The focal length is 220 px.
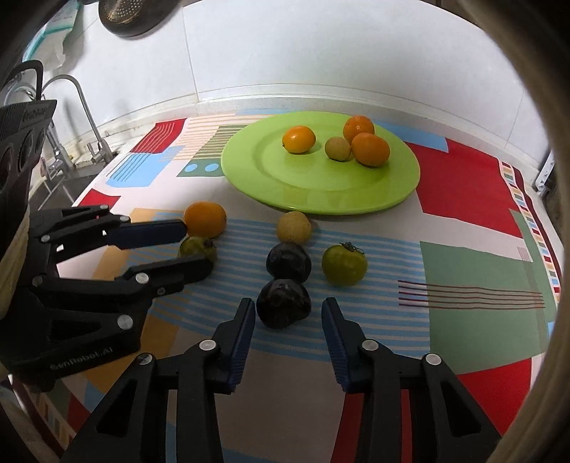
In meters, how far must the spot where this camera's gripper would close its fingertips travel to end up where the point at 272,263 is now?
0.03

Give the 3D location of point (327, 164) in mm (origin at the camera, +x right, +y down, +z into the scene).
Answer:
(42, -85, 219)

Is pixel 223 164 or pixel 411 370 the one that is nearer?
pixel 411 370

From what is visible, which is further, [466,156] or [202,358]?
[466,156]

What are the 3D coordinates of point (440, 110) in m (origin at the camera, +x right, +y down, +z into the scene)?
(0.244, -0.216, 0.239)

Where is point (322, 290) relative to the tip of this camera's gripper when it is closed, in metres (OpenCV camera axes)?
(0.021, -0.006, 0.011)

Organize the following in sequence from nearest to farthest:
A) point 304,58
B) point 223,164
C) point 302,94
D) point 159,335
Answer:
point 159,335, point 223,164, point 304,58, point 302,94

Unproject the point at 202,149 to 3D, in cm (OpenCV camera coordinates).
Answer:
(-12.0, -13.3, 26.8)

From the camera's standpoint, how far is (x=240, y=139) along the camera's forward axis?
0.24m

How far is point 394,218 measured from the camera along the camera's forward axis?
0.18 metres

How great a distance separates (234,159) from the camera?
211 mm

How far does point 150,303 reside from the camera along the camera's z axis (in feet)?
0.28

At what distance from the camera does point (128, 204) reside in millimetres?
210

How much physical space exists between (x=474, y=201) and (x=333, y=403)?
263mm

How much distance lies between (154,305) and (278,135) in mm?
239

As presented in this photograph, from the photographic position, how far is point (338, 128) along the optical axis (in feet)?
0.86

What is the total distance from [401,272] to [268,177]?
0.14 metres

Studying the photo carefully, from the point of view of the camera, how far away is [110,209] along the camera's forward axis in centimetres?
21.0

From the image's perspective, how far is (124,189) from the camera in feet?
0.76

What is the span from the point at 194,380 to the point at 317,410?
0.260 ft

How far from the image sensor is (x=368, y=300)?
134 mm

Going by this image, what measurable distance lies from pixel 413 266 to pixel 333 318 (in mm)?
90

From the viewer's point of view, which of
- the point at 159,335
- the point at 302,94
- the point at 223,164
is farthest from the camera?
the point at 302,94

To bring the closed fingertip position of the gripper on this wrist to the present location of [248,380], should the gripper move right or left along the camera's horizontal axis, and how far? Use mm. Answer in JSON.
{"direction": "left", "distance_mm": 24}

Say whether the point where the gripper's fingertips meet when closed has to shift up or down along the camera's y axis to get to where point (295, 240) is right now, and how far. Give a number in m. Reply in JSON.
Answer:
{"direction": "up", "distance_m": 0.039}

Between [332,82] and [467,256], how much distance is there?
0.29 m

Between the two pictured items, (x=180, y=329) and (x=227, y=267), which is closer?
(x=180, y=329)
